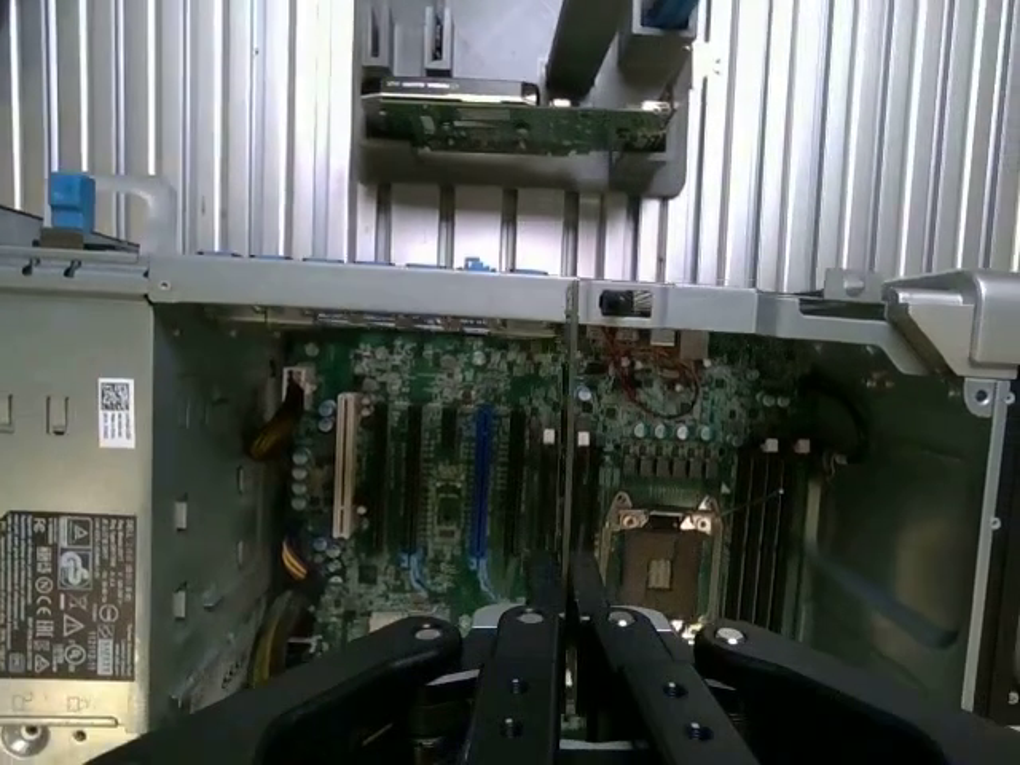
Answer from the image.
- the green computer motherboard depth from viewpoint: 15 in.
